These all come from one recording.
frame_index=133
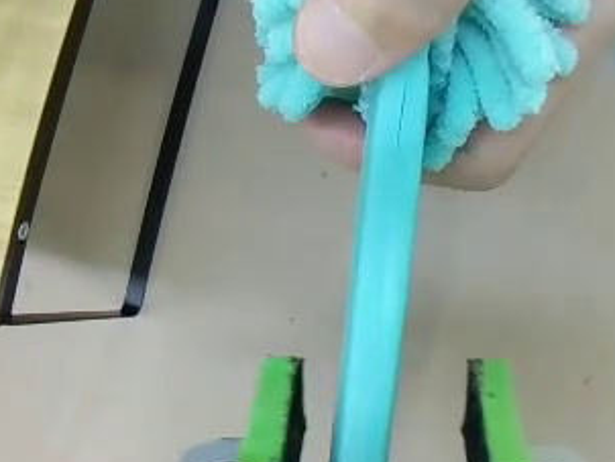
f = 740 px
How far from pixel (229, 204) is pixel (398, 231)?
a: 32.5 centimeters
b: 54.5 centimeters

a: 32.5 centimeters

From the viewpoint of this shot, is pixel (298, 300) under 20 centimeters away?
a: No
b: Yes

a: No

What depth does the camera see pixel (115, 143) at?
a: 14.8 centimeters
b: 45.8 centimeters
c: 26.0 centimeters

b: 45.8 centimeters

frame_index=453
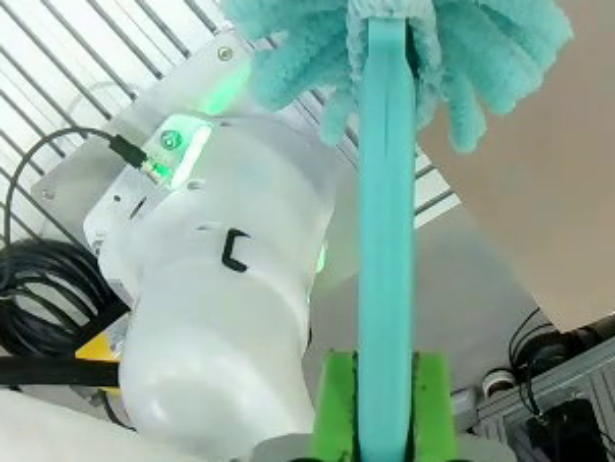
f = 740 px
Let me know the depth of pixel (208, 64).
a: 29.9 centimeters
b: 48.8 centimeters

b: 48.8 centimeters

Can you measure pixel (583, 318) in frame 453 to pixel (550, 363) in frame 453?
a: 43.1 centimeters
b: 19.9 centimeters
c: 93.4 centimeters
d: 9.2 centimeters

c: 93.4 centimeters

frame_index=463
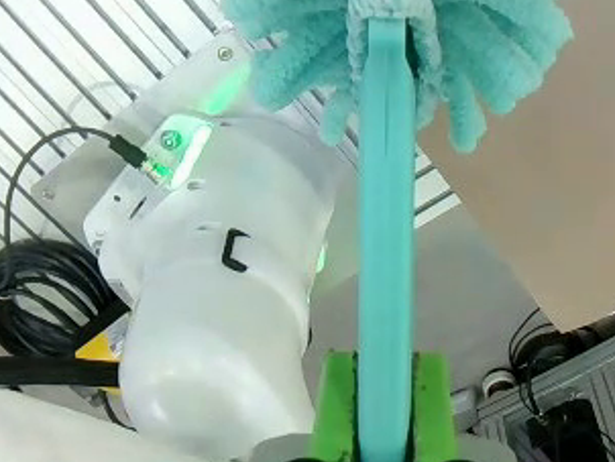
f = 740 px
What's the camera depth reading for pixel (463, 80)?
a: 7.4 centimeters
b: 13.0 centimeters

b: 13.0 centimeters

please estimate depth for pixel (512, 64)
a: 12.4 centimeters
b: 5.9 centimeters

a: 12.4 centimeters

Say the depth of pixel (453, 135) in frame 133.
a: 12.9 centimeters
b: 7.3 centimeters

a: 12.9 centimeters

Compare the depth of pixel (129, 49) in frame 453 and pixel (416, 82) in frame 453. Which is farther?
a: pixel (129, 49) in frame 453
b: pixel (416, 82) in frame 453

a: pixel (129, 49) in frame 453

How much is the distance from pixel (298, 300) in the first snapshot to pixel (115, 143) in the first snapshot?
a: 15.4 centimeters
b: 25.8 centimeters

a: 15.4 centimeters

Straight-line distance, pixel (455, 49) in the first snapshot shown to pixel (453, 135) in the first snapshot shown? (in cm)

1.5 centimeters

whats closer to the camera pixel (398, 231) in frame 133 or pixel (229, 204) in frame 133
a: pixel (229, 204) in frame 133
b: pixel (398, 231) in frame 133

b: pixel (398, 231) in frame 133

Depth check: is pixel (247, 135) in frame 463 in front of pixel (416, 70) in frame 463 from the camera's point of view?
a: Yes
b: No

b: No

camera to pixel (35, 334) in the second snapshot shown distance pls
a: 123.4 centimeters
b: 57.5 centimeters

b: 57.5 centimeters

